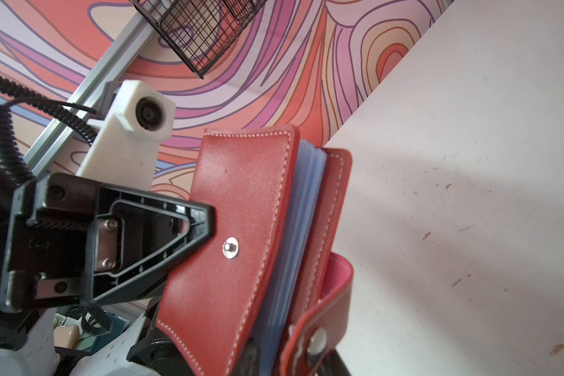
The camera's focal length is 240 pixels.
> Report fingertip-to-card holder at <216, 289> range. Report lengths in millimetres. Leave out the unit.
38
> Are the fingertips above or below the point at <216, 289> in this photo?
below
